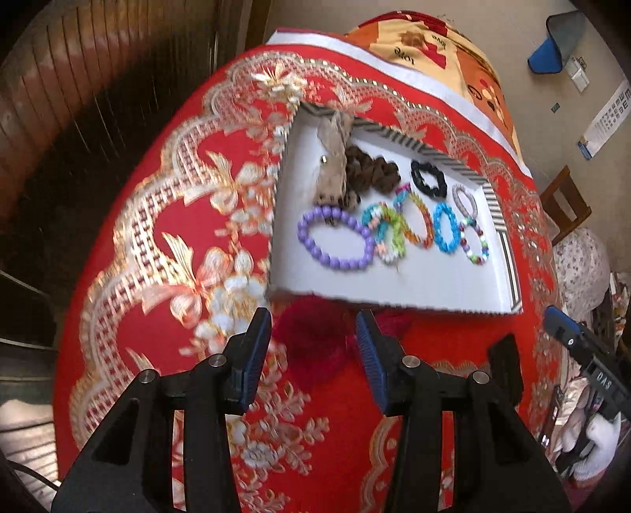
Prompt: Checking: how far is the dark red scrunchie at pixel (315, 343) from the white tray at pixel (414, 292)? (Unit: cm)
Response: roughly 12.5 cm

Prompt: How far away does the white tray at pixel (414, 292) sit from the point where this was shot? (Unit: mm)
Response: roughly 231 mm

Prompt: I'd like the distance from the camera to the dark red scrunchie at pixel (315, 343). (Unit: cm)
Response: roughly 16.4 cm

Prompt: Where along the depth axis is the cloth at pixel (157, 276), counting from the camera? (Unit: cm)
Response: roughly 17.1 cm

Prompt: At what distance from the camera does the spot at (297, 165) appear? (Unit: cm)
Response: roughly 24.4 cm

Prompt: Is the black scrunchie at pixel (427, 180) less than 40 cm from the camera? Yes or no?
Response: yes

